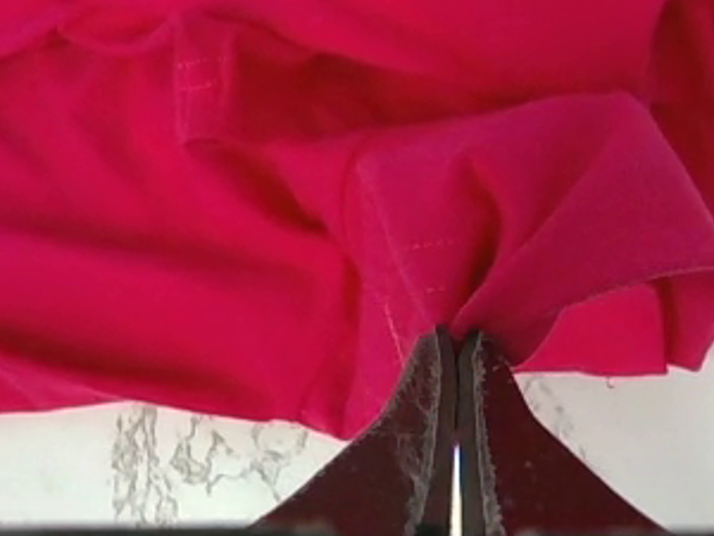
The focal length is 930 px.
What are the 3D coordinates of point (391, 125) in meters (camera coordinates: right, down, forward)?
(0.010, -0.040, 0.257)

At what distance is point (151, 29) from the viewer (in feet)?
0.938

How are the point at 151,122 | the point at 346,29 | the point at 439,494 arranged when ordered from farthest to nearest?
1. the point at 151,122
2. the point at 346,29
3. the point at 439,494

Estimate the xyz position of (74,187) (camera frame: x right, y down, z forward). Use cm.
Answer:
(-8.8, -2.6, 30.6)

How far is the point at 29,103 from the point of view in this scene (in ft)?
1.030

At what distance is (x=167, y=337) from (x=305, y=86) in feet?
0.290

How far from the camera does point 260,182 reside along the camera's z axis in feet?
0.926

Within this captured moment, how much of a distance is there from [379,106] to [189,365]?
9.8 cm

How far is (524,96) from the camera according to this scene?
24.1 centimetres

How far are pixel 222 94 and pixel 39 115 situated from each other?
0.319 ft

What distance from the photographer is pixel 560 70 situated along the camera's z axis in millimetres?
235

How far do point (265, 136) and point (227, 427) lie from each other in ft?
0.304

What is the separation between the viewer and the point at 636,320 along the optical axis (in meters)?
0.221

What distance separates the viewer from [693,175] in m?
0.229

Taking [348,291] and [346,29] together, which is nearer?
[346,29]

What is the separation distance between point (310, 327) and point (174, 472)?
68 mm

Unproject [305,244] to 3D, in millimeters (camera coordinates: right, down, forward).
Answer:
(-14, -7, 275)

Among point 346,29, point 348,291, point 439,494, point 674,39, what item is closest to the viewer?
point 439,494

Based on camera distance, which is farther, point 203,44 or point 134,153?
point 134,153

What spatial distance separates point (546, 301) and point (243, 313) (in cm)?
14.2

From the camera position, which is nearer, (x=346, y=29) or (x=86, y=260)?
(x=346, y=29)

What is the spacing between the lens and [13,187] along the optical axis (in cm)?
31.6

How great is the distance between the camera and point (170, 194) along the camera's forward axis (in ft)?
0.963
